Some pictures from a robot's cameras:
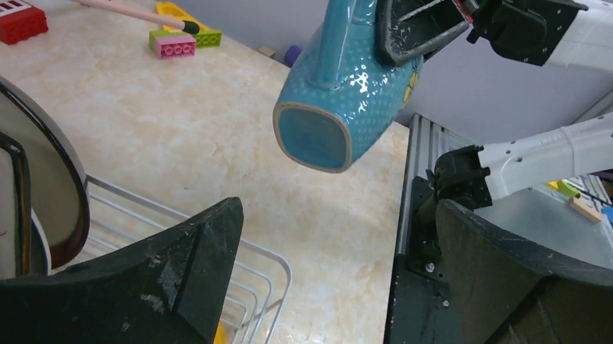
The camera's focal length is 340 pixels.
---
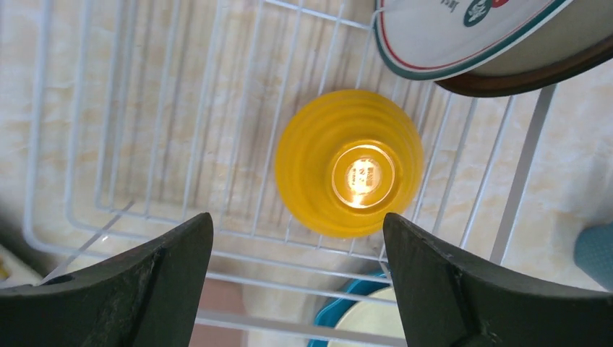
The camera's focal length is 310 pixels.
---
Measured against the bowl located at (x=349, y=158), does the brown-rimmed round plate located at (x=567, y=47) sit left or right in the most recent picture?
right

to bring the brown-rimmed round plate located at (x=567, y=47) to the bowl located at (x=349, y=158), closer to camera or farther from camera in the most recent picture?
farther

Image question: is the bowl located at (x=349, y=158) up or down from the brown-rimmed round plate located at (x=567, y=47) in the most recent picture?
down

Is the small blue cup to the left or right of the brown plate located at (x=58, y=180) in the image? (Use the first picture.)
right

